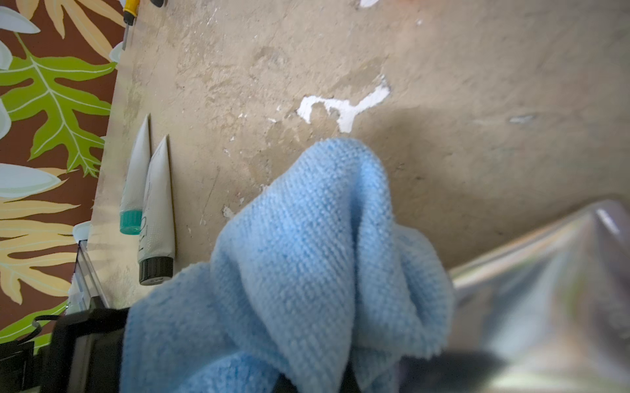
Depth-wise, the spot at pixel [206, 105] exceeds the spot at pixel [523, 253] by 14.6 centimeters.
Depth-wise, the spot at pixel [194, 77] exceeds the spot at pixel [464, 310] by 15.9 centimeters.
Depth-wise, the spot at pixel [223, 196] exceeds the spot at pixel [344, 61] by 6.2 centimeters.
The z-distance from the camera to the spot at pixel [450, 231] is 9.5 centimeters.
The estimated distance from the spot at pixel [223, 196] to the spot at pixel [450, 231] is 17.2 centimeters.
